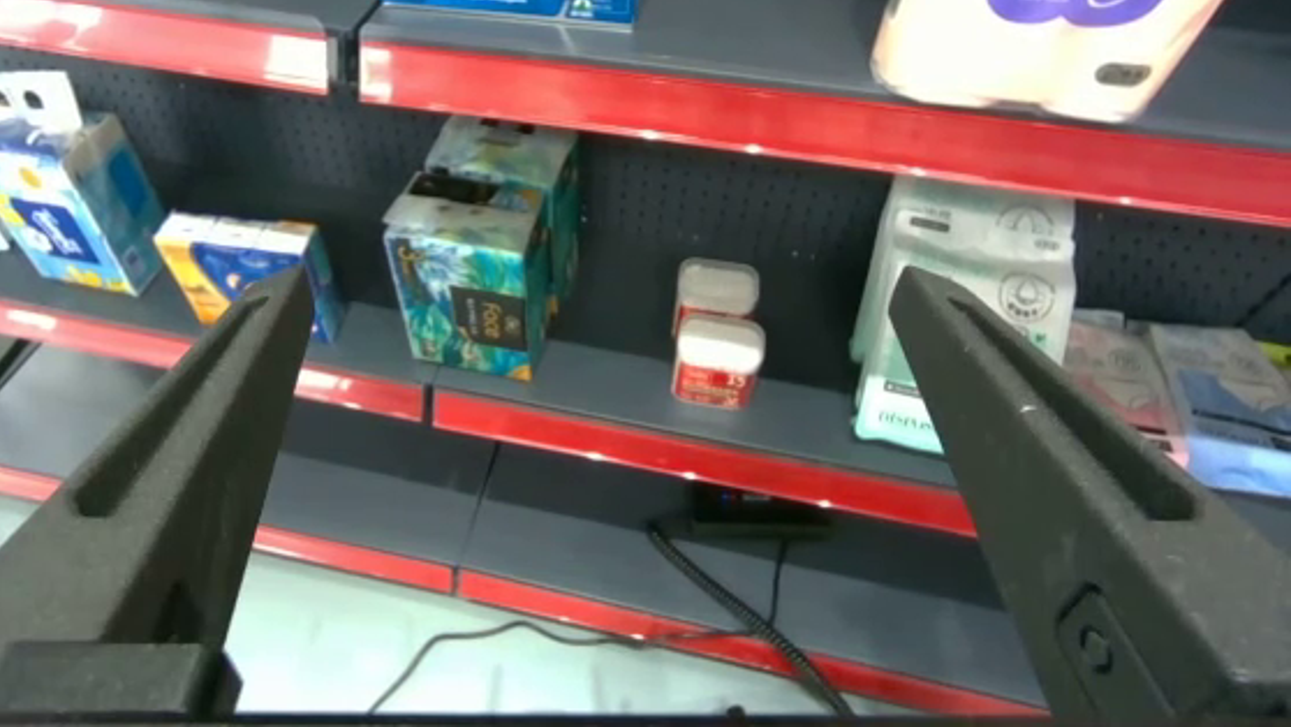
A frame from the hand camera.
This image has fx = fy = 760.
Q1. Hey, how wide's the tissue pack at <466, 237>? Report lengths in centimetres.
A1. Something like 14 centimetres.

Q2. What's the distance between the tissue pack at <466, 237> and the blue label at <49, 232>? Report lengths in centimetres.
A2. That's roughly 46 centimetres.

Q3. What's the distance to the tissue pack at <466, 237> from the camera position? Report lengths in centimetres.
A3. Close to 66 centimetres.

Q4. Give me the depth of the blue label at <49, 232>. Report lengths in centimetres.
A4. About 78 centimetres from the camera.

